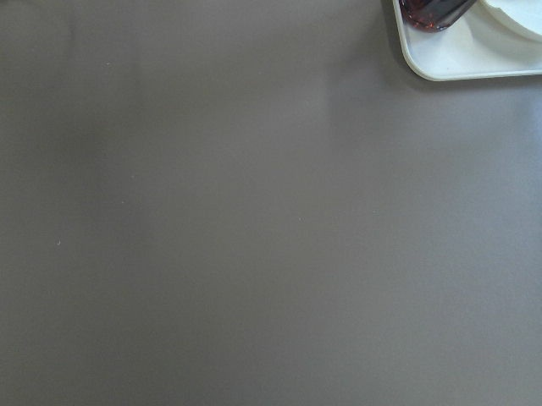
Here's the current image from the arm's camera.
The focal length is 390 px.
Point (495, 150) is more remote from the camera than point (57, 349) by 3.5 in.
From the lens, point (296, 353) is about 13.0 in away.
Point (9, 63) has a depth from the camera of 12.7 in.
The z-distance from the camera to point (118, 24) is 13.5 in.
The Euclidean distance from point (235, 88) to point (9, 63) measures 7.4 in.
